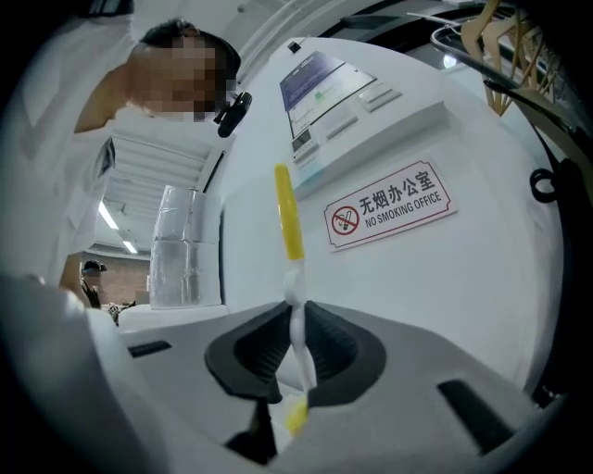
Check: the spot at pixel 263,255 nearer than 100 cm to camera? (Y/N)
Y
What depth does the camera see the spot at pixel 258,183 at?
approx. 59 cm
What's the depth of the spot at pixel 314,257 in this frame?
approx. 34 cm
In this picture, how far from the camera is the spot at pixel 400,161?
approx. 22 cm
Do you think the spot at pixel 184,174 or the spot at pixel 278,218 is closer to the camera?
the spot at pixel 278,218
Range to the spot at pixel 305,164?
approx. 34 cm
